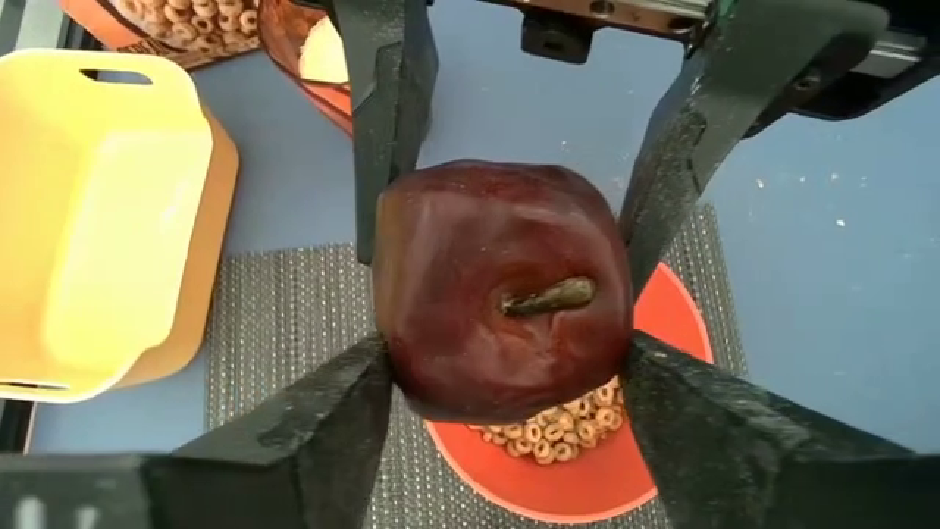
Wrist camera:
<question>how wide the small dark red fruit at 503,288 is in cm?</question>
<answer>5.2 cm</answer>
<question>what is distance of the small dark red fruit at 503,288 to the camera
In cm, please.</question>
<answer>9.1 cm</answer>
